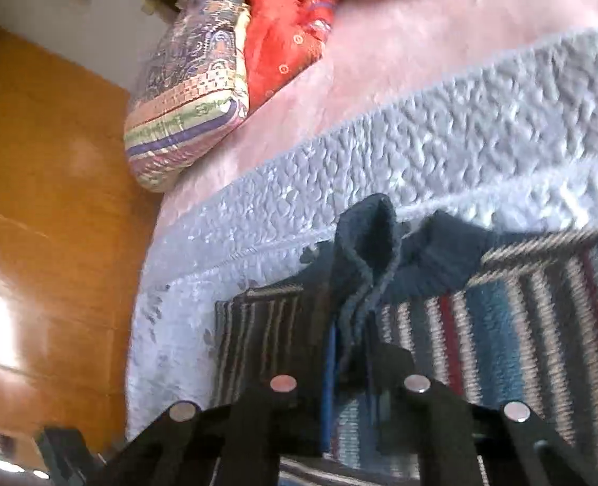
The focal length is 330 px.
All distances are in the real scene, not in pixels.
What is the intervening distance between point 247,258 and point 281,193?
110 mm

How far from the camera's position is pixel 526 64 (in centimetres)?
23.4

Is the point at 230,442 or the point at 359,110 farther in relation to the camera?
the point at 359,110

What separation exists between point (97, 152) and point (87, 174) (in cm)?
16.8

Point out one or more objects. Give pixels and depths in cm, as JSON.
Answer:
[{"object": "patterned pillow", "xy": [190, 98], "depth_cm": 53.3}, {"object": "red cloth", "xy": [285, 29], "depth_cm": 54.0}, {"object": "striped knit garment", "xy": [533, 320], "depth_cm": 18.4}, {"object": "pink blanket", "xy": [454, 29], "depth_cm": 32.1}, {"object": "grey quilted bedcover", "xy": [533, 119], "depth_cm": 22.1}]

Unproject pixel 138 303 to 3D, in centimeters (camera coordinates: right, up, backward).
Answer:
(-51.6, -18.5, -93.0)

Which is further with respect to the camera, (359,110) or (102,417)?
(102,417)

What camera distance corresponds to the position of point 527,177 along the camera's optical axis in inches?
8.55

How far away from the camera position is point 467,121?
0.275 m

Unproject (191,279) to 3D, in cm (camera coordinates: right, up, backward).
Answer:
(-21.9, -7.3, -63.1)

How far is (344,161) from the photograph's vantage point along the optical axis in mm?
393

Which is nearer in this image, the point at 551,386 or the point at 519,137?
the point at 551,386

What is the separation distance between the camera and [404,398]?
77 millimetres

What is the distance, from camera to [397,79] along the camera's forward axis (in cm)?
37.1

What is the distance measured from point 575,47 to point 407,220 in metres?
0.269

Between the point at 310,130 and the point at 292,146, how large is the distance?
0.128 feet

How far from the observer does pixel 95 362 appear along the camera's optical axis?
1.477 meters

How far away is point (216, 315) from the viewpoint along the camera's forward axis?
0.509m
